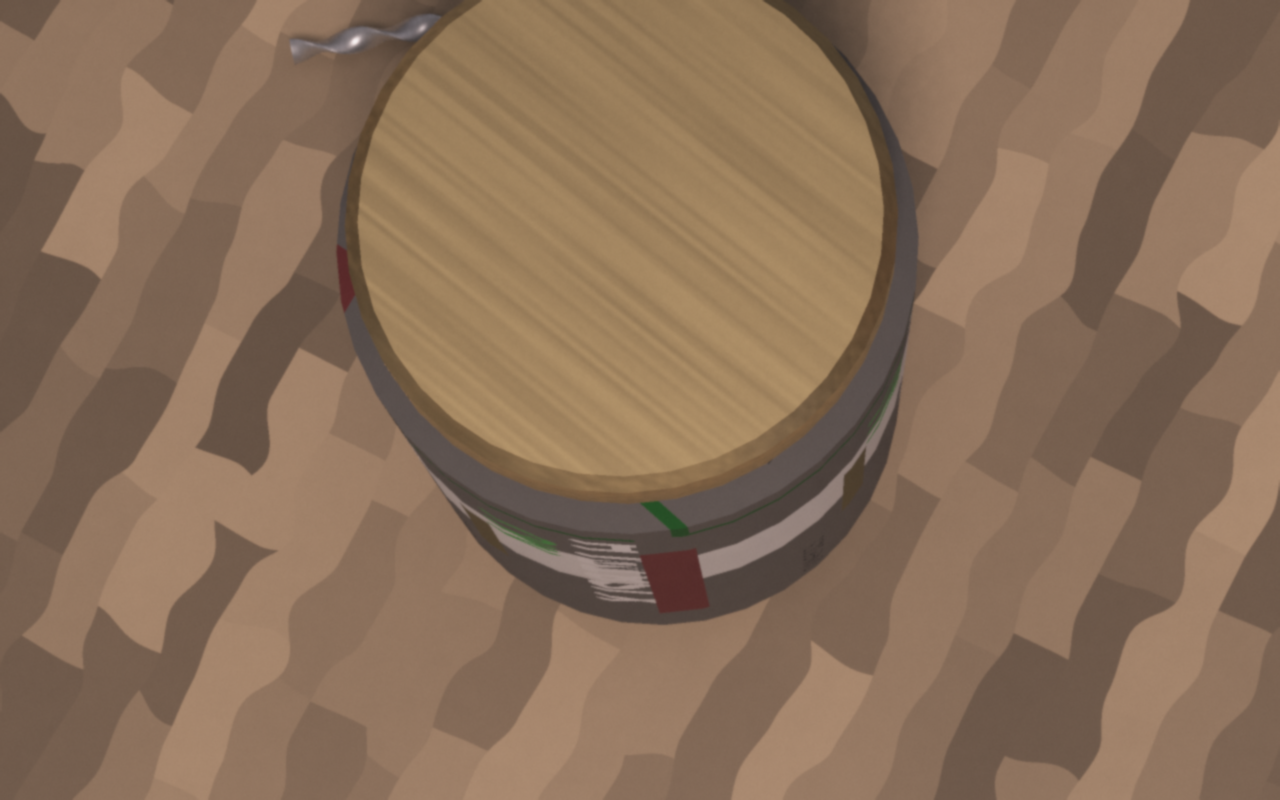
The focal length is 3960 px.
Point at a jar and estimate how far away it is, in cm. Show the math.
Position in the image: (635, 292)
Endpoints: (344, 312), (911, 312)
Span in pixels = 911 - 344 = 567 px
True span ≈ 8.0 cm
Depth = focal length × true span / span in pixels = 3960 × 8.0 / 567 = 55.9 cm
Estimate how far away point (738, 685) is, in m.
0.679
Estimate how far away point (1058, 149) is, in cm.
69.2
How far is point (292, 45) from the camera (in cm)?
69.7
